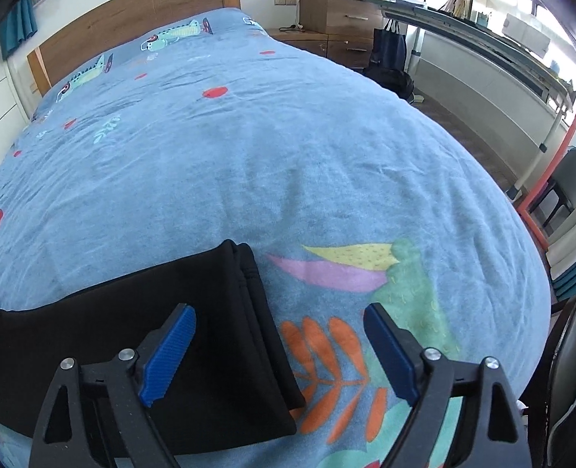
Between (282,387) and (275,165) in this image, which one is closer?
(282,387)

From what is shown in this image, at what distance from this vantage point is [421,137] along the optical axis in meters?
0.252

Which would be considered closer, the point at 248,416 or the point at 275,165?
the point at 248,416

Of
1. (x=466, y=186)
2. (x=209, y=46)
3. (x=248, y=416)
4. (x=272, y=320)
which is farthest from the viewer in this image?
(x=209, y=46)

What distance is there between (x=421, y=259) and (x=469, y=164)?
191 mm

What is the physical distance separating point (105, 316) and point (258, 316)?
106 millimetres

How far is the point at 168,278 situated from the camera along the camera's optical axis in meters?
0.130

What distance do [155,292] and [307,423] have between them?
12.4 cm

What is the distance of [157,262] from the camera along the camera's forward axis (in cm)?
16.2

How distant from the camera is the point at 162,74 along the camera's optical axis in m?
0.446

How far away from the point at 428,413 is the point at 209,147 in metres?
0.270

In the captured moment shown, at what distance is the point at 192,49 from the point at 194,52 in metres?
0.108

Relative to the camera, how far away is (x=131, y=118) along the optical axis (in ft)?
0.995

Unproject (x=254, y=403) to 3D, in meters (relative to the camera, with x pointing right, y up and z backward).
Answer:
(-0.017, -0.089, -0.100)

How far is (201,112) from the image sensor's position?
0.287m

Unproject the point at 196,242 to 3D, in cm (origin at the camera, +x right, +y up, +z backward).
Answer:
(-7.0, -0.6, -17.1)

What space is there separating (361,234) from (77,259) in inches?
10.12

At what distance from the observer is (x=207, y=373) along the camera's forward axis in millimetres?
108

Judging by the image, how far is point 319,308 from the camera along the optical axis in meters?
0.146

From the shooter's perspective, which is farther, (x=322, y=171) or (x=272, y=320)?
(x=322, y=171)

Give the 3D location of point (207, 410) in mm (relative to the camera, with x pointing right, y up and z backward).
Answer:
(-44, -99, -99)

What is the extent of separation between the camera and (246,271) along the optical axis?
0.487ft

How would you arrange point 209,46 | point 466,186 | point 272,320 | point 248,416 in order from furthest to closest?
point 209,46, point 466,186, point 272,320, point 248,416
